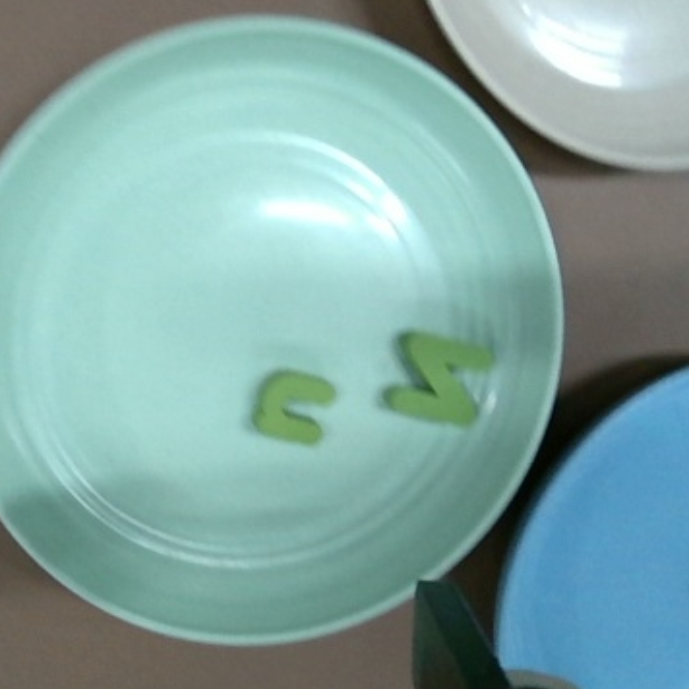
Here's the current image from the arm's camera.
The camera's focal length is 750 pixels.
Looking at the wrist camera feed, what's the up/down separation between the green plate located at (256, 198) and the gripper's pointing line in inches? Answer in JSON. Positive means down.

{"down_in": -3.9}

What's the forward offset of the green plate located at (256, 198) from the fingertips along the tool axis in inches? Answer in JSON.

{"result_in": 3.5}

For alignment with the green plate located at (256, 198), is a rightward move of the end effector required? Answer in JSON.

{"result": true}

